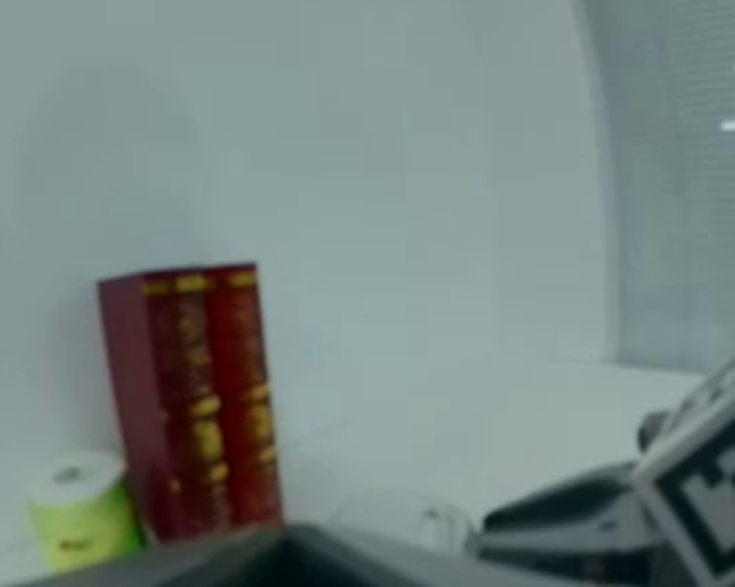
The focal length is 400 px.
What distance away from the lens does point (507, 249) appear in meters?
1.062

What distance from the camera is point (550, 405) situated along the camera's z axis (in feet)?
2.299

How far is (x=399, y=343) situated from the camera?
2.489 feet

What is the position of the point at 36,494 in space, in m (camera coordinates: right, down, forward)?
(-0.260, 0.162, 0.233)

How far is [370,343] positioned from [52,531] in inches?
21.28

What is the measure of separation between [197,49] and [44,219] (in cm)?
28.5

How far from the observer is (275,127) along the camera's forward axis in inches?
21.01

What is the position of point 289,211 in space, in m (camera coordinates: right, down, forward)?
(-0.106, -0.116, 0.556)

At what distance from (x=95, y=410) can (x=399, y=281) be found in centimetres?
54.2

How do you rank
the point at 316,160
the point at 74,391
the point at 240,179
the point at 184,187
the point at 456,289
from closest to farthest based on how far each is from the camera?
the point at 74,391, the point at 184,187, the point at 240,179, the point at 316,160, the point at 456,289

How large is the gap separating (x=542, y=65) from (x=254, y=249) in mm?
885

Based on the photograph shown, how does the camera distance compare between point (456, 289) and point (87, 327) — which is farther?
point (456, 289)

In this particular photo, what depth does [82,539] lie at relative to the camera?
0.238m

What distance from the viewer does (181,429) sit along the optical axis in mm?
274

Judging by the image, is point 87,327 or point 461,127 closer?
point 87,327

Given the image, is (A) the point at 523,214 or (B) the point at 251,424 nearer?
(B) the point at 251,424

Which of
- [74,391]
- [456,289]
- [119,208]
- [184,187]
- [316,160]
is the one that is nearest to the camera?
[74,391]

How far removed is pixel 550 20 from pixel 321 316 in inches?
36.84

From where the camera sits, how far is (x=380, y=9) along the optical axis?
70.1 cm

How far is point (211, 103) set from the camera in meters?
0.458

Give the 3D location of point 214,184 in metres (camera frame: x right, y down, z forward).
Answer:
(-0.184, -0.137, 0.467)

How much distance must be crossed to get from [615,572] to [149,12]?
0.643 metres

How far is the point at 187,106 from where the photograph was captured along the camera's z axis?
1.425 feet
